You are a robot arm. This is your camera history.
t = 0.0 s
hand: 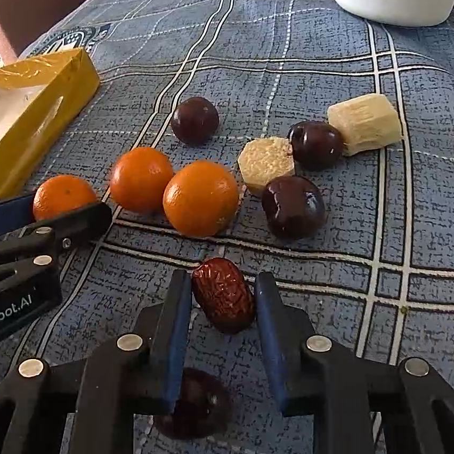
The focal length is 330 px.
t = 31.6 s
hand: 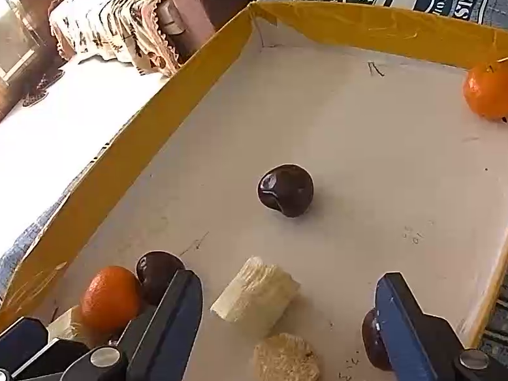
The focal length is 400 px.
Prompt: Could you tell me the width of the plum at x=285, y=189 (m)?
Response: 0.030m or so.

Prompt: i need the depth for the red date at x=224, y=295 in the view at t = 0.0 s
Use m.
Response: About 0.119m.

